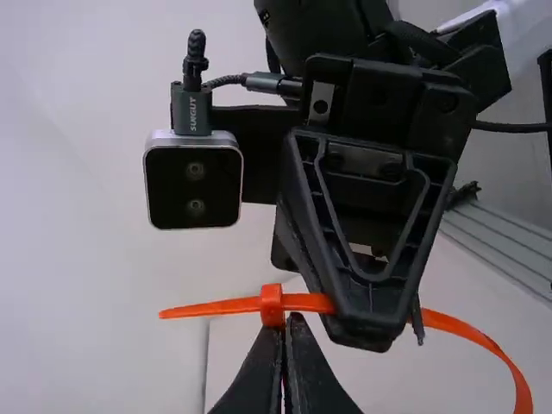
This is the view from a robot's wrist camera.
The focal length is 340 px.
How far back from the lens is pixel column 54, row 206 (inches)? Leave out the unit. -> 25.7
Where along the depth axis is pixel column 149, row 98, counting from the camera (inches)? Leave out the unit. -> 30.6
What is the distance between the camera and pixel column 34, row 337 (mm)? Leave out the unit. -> 466
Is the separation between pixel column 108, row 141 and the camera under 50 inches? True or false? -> true
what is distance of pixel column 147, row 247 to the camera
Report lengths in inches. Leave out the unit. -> 35.5
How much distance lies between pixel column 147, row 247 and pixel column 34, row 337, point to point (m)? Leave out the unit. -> 0.442
